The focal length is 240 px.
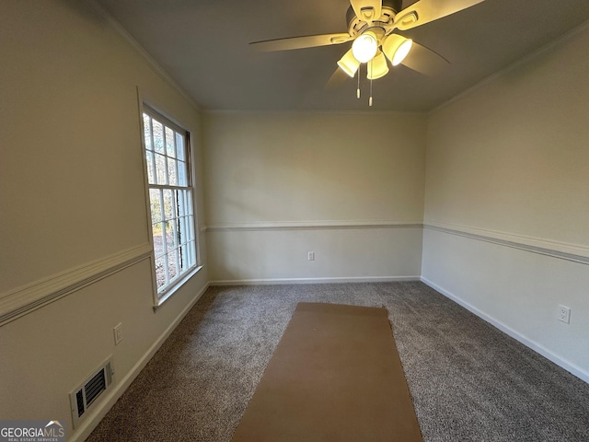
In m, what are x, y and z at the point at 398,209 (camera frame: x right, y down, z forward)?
(1.47, -0.16, 3.41)

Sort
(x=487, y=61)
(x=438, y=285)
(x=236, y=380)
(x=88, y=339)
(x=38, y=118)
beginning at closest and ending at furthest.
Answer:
(x=38, y=118) < (x=88, y=339) < (x=236, y=380) < (x=487, y=61) < (x=438, y=285)

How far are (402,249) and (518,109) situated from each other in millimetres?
1995

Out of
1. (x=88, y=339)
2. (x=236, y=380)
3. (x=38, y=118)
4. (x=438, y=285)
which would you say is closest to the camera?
(x=38, y=118)

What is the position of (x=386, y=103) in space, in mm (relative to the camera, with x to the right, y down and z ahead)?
(1132, -1451, 2973)

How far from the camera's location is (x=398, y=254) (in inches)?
136

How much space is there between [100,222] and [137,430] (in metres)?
1.17

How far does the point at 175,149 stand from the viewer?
103 inches

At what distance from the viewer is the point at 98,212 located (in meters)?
1.39

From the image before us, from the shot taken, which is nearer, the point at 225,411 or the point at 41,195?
the point at 41,195

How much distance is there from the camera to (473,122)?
2512 mm

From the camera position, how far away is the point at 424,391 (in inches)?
60.2

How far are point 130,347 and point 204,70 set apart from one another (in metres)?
2.28

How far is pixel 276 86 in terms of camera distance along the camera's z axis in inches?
95.9

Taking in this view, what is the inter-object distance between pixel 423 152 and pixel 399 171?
427 millimetres

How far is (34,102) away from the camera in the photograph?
1.04 m

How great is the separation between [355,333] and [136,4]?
2.81 m

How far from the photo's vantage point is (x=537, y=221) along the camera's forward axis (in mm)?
1905

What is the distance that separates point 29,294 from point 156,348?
1.23 meters

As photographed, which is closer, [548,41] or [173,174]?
[548,41]

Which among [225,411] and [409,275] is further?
[409,275]

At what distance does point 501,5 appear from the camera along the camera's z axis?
4.62 feet

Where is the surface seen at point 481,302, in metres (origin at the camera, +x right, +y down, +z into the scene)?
(1.90, 0.83, 2.44)
